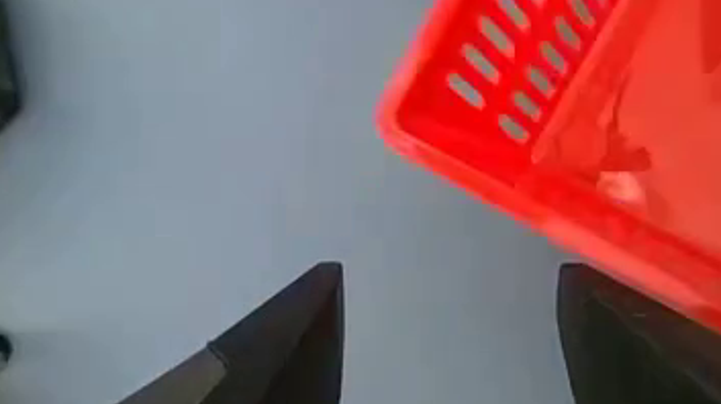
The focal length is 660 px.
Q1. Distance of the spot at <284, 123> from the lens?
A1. 23 cm

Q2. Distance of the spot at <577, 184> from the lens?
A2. 18 cm

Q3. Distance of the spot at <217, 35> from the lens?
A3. 26 cm

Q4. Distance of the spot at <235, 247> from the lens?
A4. 23 cm

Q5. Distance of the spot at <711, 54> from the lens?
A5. 17 cm

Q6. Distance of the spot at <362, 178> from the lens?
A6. 21 cm

